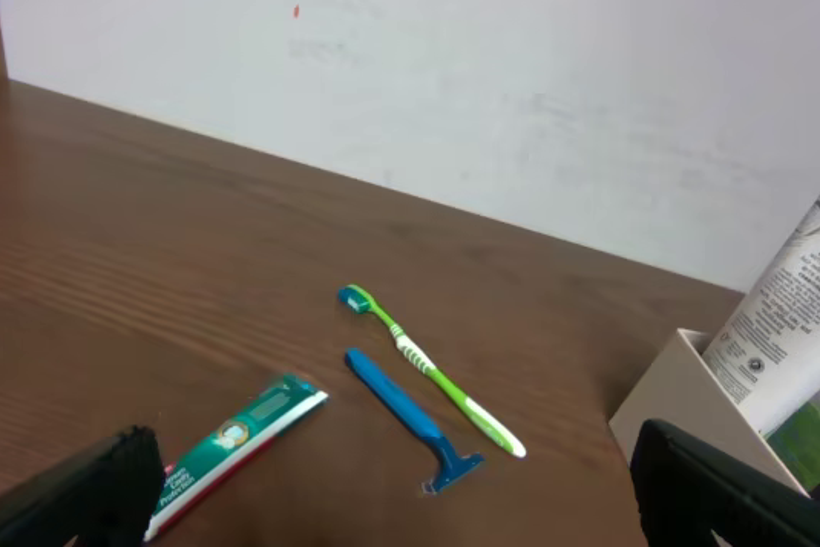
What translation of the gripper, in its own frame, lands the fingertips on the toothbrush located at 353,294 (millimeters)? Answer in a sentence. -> The TCP reaches the toothbrush located at 353,294 after a tool-frame translation of 26 millimeters left, 120 millimeters down and 280 millimeters forward.
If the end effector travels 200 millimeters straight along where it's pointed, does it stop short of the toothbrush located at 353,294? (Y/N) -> Y
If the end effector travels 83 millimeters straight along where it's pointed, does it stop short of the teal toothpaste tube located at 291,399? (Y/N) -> Y
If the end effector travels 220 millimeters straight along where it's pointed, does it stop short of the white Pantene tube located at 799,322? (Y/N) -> N
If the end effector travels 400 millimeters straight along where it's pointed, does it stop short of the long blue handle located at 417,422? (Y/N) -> N
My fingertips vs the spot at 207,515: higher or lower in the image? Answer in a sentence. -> The fingertips are higher in the image.
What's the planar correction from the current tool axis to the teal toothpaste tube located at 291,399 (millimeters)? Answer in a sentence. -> To center the teal toothpaste tube located at 291,399 on the tool axis, the gripper moves 55 millimeters left and 125 millimeters down.
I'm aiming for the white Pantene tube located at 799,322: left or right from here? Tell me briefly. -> Right, no doubt.
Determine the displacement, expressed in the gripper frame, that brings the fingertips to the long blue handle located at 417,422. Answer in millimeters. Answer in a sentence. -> In the end effector's own frame, reaching the long blue handle located at 417,422 takes a move of 19 millimeters right, 140 millimeters down and 158 millimeters forward.
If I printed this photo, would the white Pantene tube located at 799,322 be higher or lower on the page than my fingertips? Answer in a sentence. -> The white Pantene tube located at 799,322 is higher in the photo.
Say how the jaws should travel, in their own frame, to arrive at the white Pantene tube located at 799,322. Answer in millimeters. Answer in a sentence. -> In the end effector's own frame, reaching the white Pantene tube located at 799,322 takes a move of 211 millimeters right, 61 millimeters down and 144 millimeters forward.
